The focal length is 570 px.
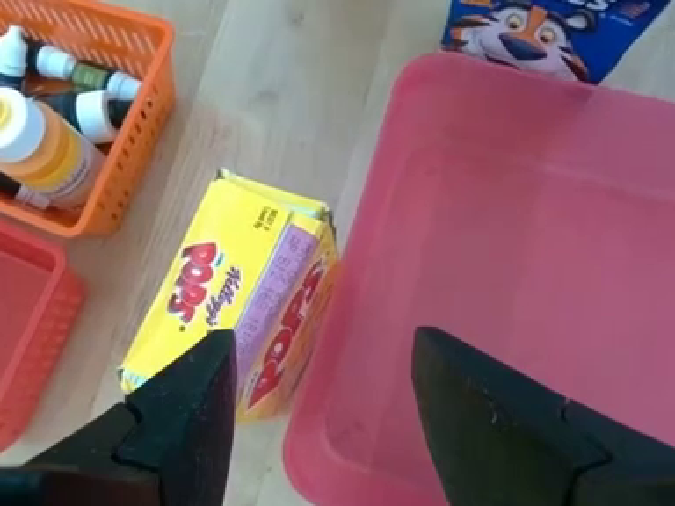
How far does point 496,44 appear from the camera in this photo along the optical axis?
0.268 m

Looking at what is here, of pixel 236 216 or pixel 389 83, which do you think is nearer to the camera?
pixel 236 216

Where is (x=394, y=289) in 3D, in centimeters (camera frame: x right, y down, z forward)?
(2.7, 1.8, 28.6)

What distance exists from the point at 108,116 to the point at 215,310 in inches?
6.82

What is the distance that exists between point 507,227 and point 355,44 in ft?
0.419

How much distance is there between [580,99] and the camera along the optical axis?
0.798ft

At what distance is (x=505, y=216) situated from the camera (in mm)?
293

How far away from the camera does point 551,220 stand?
292 millimetres

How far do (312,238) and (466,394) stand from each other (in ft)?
0.293

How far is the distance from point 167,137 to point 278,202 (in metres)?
0.167

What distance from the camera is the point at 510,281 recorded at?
286 mm

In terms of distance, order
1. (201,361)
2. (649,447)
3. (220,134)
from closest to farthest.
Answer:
(649,447) → (201,361) → (220,134)

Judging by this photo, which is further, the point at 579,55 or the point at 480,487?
the point at 579,55

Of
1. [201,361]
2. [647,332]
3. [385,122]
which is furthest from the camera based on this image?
[647,332]

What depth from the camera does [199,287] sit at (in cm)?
16.2

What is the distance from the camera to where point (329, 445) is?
0.886 feet

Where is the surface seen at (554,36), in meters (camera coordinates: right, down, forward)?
(0.089, -0.090, 0.246)

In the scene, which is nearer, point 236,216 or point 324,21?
point 236,216

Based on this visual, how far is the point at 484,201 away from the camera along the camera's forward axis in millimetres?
295

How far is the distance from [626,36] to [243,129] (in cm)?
17.9

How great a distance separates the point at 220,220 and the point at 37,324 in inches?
4.74

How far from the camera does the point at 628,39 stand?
0.227 meters

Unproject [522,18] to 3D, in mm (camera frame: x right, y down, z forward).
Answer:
(76, -98, 246)
